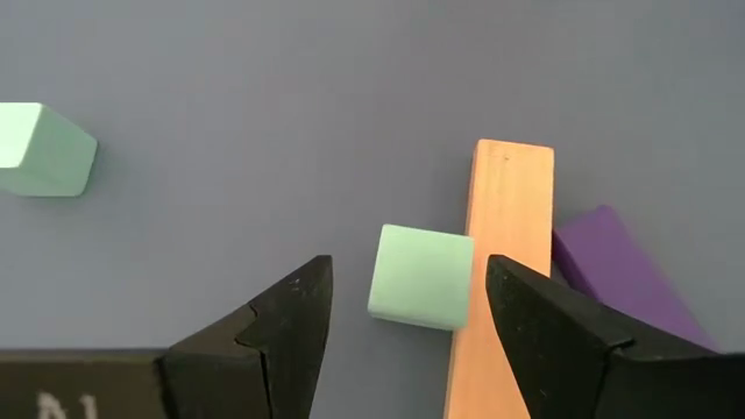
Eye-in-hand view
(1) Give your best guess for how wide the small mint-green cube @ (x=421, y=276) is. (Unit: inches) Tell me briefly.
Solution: In reality, the small mint-green cube @ (x=421, y=276) is 1.1 inches wide.
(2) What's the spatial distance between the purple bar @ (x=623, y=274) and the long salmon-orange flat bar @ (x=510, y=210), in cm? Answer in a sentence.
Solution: The actual distance between the purple bar @ (x=623, y=274) and the long salmon-orange flat bar @ (x=510, y=210) is close to 4.3 centimeters.
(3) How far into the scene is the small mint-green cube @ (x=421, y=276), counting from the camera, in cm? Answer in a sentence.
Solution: From where the picture was taken, the small mint-green cube @ (x=421, y=276) is about 11.5 centimeters away.
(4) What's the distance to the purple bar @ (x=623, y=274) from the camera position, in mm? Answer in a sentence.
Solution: The purple bar @ (x=623, y=274) appears at a camera distance of 127 millimeters.
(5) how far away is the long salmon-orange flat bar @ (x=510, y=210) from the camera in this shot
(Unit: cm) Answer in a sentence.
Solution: Relative to the camera, the long salmon-orange flat bar @ (x=510, y=210) sits at a depth of 13.4 centimeters.
